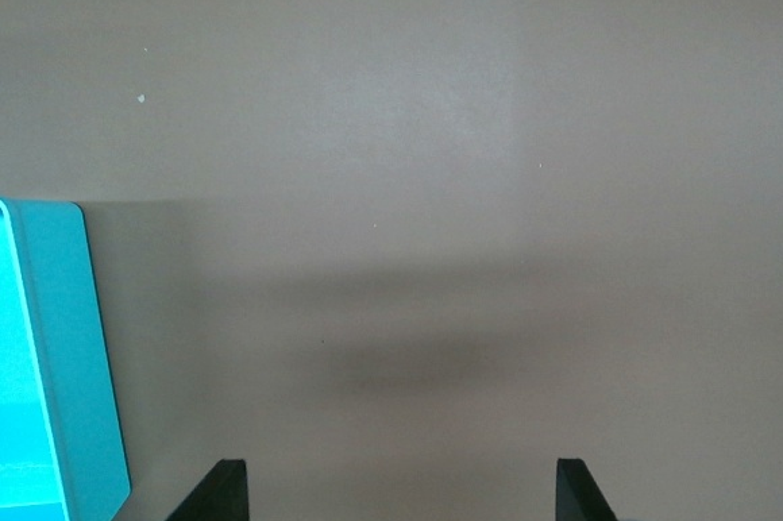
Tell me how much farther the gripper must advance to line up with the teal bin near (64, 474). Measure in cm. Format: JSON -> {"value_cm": 24.7}
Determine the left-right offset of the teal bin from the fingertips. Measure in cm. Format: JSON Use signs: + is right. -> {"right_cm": -29.3}
